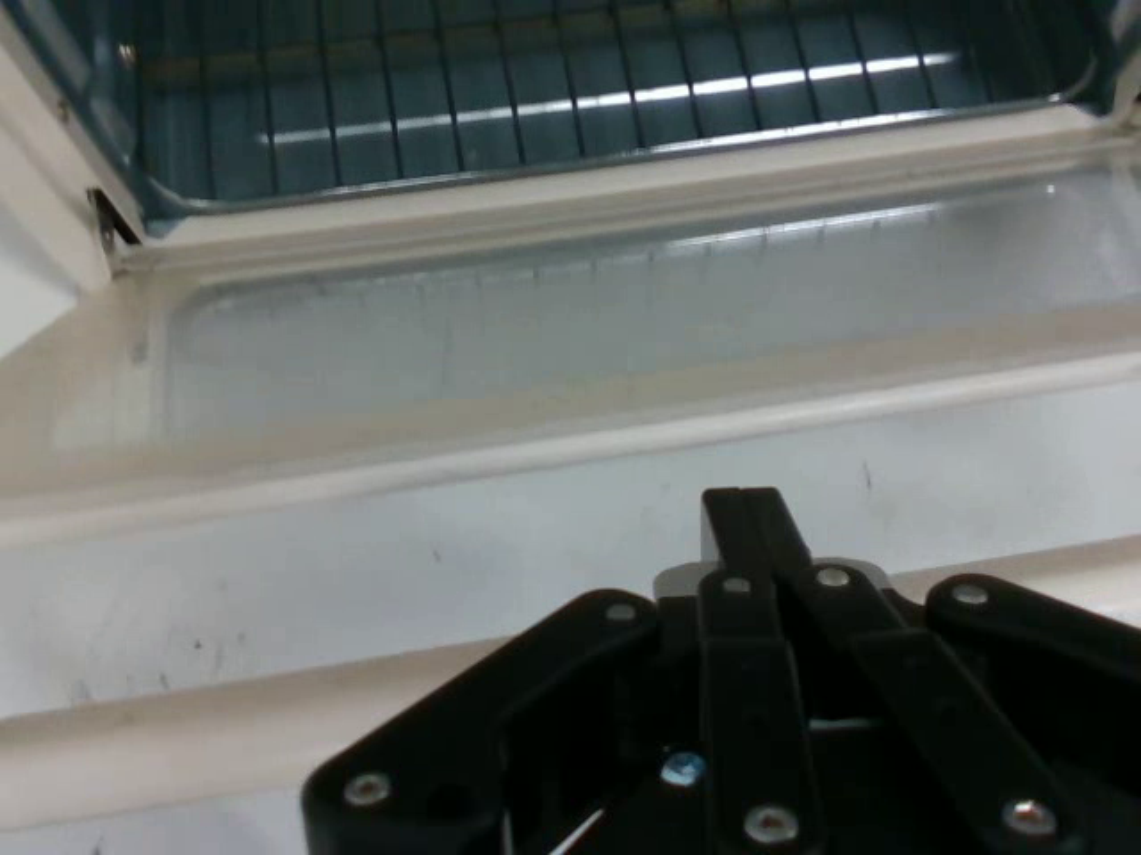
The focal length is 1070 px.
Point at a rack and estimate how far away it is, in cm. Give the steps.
Pixel: (533, 88)
Edges: (139, 101), (1031, 101)
Apparent span = 1031 - 139 = 892 px
Actual span: about 35.1 cm
Depth = focal length * actual span / apparent span = 1070 * 35.1 / 892 = 42.1 cm
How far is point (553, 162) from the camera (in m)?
0.422
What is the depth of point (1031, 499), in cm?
41.9
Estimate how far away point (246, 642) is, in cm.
39.3
